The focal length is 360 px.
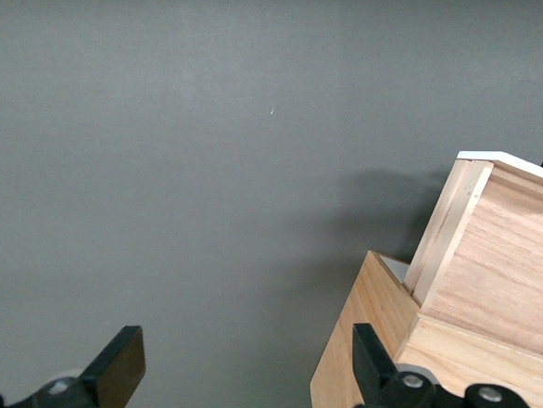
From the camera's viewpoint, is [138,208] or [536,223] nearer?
[536,223]

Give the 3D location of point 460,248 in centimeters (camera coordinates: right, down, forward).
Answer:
(22.3, 5.3, 42.1)

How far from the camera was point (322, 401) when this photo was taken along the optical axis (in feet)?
1.743

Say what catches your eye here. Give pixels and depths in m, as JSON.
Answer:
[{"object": "cabinet", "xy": [455, 357], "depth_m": 0.352}]

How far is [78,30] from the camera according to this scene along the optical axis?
1.636 feet

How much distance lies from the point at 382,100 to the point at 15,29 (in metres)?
0.519

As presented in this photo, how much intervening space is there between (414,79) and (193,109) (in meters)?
0.313

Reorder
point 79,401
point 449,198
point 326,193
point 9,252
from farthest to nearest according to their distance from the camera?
point 9,252 > point 326,193 > point 449,198 > point 79,401

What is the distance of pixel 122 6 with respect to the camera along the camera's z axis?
490 millimetres

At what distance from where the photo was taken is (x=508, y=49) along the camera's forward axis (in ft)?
1.596

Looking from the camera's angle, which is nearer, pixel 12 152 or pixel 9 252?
pixel 12 152

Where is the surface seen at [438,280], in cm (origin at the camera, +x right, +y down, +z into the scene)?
(17.5, 8.0, 37.2)

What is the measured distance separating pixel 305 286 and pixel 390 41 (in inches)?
14.88

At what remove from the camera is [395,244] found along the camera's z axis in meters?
0.550

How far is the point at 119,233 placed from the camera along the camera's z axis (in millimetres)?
561

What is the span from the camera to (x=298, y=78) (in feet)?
1.650

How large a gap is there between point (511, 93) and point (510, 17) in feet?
0.320

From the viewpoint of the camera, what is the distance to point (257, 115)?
0.515 metres
